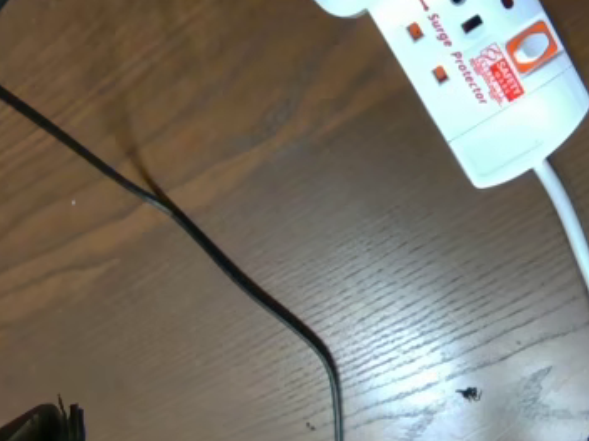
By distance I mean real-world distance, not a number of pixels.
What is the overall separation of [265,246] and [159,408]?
0.140m

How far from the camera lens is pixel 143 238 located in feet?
1.073

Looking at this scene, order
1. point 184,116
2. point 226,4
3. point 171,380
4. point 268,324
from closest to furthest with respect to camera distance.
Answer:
point 226,4, point 184,116, point 268,324, point 171,380

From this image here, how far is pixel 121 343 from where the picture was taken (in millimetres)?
352

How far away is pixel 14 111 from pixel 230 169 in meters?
0.130

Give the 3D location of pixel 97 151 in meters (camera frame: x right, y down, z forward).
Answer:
(-0.111, -0.039, 0.317)

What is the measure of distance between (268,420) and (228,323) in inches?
2.82

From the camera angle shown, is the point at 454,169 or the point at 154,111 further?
the point at 154,111

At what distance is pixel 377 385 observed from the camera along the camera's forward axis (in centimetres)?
32.6

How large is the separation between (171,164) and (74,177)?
0.061m

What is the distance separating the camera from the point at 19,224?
0.341m

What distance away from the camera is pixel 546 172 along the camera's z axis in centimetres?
26.0

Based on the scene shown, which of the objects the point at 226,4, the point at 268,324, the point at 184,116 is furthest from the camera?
the point at 268,324

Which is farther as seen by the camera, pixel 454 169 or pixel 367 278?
pixel 367 278

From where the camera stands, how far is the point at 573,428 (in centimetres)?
31.0

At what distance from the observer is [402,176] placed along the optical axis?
28.8cm

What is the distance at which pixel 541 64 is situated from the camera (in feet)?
0.786

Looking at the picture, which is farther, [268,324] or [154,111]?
[268,324]

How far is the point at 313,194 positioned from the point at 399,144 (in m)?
0.054

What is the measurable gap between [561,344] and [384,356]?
0.331 feet

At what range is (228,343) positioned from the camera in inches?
13.27

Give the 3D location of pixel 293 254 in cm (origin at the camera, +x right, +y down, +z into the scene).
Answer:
(0.0, 2.0, 31.2)

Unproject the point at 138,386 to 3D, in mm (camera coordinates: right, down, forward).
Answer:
(-102, 110, 359)
